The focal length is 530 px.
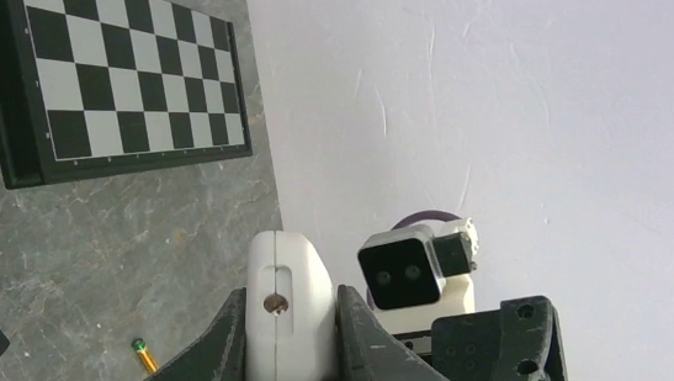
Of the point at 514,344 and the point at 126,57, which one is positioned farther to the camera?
the point at 126,57

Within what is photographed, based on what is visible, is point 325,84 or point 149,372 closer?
point 149,372

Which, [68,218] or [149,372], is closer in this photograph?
[68,218]

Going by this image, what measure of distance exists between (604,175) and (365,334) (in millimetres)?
687

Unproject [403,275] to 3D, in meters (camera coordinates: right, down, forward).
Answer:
(0.037, 0.048, 0.301)

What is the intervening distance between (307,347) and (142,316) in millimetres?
423

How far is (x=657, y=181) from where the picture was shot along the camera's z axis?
2.248ft

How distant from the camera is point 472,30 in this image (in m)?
0.725

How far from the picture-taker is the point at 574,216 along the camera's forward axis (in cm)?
71.9

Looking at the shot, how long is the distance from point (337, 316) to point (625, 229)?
69.1 centimetres

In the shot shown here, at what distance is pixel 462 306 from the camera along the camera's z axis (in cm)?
29.3

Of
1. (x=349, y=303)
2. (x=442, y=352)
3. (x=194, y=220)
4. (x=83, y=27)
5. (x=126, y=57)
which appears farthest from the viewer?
(x=194, y=220)

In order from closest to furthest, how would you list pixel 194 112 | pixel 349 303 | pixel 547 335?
pixel 349 303
pixel 547 335
pixel 194 112

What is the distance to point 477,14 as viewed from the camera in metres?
0.722

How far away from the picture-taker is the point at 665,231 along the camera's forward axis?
2.264 feet

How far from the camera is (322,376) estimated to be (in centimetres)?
10.6

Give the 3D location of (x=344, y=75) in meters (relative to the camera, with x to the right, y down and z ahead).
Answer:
(0.009, -0.163, 0.781)

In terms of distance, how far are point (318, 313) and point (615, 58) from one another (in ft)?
2.256

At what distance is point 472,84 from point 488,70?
2.6 centimetres

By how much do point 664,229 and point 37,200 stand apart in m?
0.706

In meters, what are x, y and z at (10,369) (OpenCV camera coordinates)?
(-0.228, 0.124, 0.347)

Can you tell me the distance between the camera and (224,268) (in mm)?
632

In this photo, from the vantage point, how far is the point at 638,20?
66.8cm
